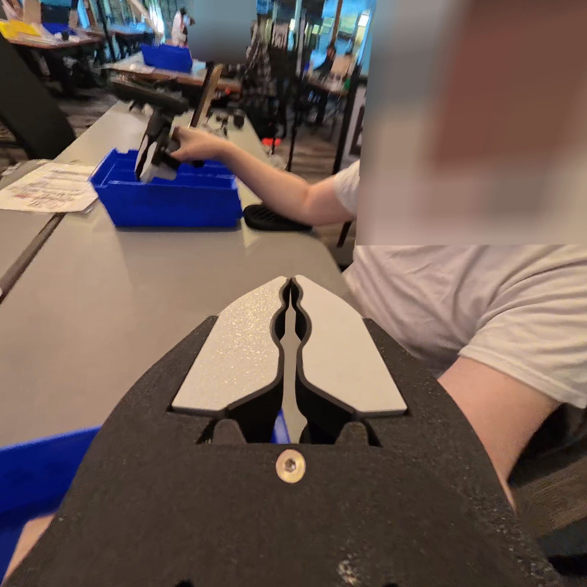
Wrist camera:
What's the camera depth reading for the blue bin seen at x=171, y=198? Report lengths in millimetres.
About 523mm.

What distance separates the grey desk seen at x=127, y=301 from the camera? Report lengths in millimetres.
About 404mm.

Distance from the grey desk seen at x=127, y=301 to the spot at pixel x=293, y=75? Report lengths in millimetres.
About 2506mm.

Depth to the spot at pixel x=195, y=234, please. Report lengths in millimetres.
About 568mm.

